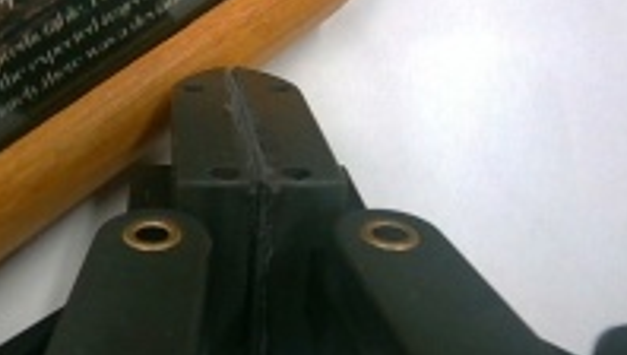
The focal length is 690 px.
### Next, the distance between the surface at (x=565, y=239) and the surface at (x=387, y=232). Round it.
6 centimeters

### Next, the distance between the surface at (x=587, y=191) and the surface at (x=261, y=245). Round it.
7 centimeters

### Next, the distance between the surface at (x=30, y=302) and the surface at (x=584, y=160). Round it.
10 centimeters

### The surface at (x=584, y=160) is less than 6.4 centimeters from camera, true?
No

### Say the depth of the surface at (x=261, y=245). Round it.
8 centimeters

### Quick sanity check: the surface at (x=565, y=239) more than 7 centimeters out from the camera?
Yes

